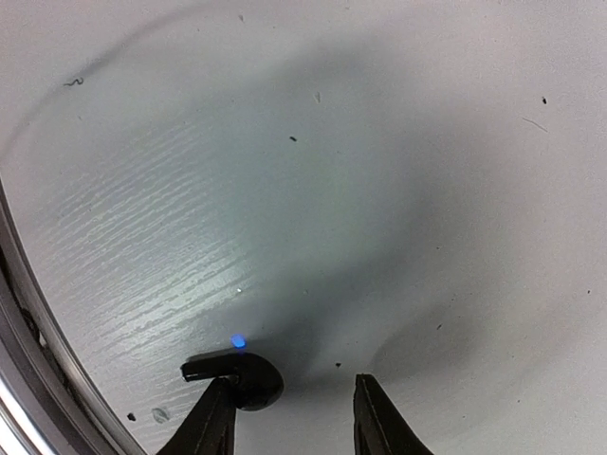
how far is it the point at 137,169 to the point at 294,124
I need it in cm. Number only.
4.8
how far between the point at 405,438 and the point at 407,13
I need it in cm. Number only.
12.3
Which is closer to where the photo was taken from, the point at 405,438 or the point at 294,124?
point at 405,438
